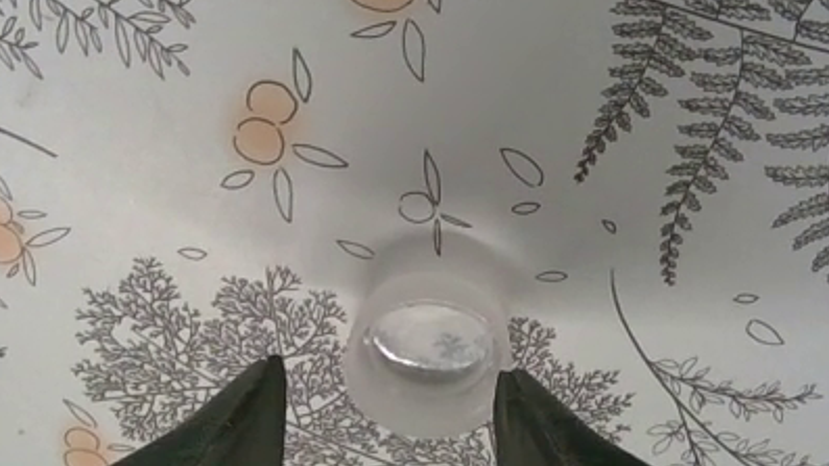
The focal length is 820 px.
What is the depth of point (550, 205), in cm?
15.2
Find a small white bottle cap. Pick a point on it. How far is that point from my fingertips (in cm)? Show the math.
Where the fingertips would meet: pixel (389, 380), depth ≈ 14.9 cm
Small white bottle cap: pixel (429, 341), depth ≈ 16.4 cm
Forward = object depth - fingertip depth = 16.4 - 14.9 = 1.5 cm
Right of the fingertips ≈ 0.8 cm
Down from the fingertips ≈ -0.6 cm
Distance = √(forward² + right² + down²) = √(1.5² + 0.8² + (-0.6)²) = 1.8 cm
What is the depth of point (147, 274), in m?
0.168
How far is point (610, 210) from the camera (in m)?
0.151
